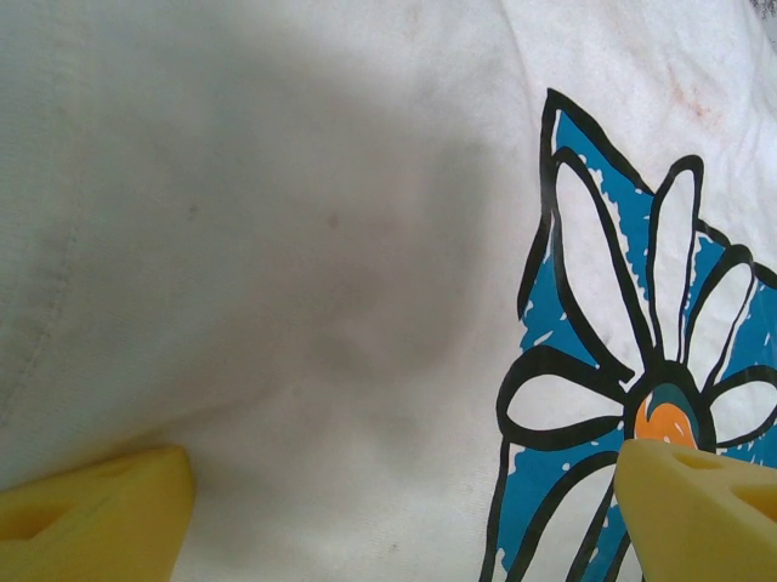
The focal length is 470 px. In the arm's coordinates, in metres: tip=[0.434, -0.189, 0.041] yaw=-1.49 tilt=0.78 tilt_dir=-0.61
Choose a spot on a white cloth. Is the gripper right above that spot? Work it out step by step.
White cloth: at (304, 243)
Where the gripper would land: (351, 446)
Offset right in the picture ≈ -0.012 m
Offset up in the picture ≈ 0.048 m
Picture right, in the arm's axes = (cos(yaw), sin(yaw)) = (cos(-1.49), sin(-1.49)) = (0.081, -0.997)
Picture up, in the arm's axes = (-sin(yaw), cos(yaw)) = (0.997, 0.081)
Move = offset right · picture right + offset up · picture up = -0.012 · (0.081, -0.997) + 0.048 · (0.997, 0.081) = (0.047, 0.016) m
New position = tip + move = (0.434, -0.189) + (0.047, 0.016) = (0.481, -0.173) m
Distance to move = √(0.047² + 0.016²) = 0.050 m
Lined up (within 0.02 m)? 0.050 ≥ 0.02, so no
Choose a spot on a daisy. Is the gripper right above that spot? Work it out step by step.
Daisy: at (656, 400)
Where the gripper would land: (351, 446)
Offset right in the picture ≈ 0.126 m
Offset up in the picture ≈ 0.003 m
Picture right, in the arm's axes = (cos(yaw), sin(yaw)) = (cos(-1.49), sin(-1.49)) = (0.081, -0.997)
Picture up, in the arm's axes = (-sin(yaw), cos(yaw)) = (0.997, 0.081)
Move = offset right · picture right + offset up · picture up = 0.126 · (0.081, -0.997) + 0.003 · (0.997, 0.081) = (0.013, -0.125) m
New position = tip + move = (0.434, -0.189) + (0.013, -0.125) = (0.447, -0.314) m
Distance to move = √(0.013² + (-0.125)²) = 0.126 m
Lined up (within 0.02 m)? 0.126 ≥ 0.02, so no
